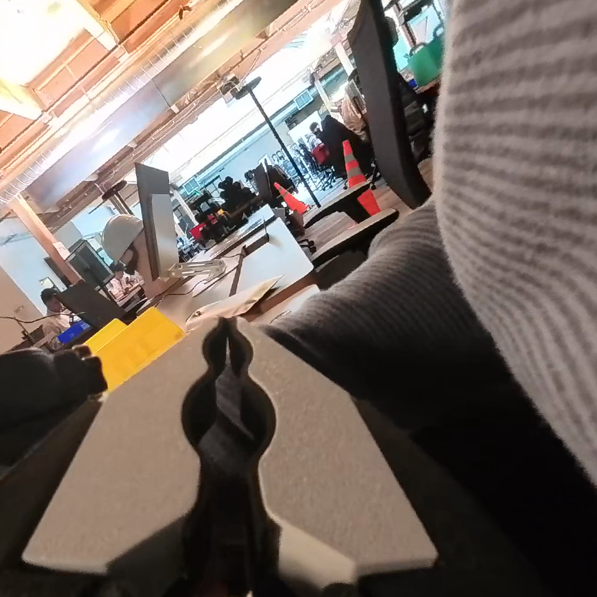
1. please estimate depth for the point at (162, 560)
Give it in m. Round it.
0.06 m
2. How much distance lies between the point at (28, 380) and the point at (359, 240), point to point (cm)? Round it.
94 cm
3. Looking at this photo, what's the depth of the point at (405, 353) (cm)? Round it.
19 cm
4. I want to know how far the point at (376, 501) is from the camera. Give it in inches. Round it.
3 in
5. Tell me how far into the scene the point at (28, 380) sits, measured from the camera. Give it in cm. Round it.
13 cm
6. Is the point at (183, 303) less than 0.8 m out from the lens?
no
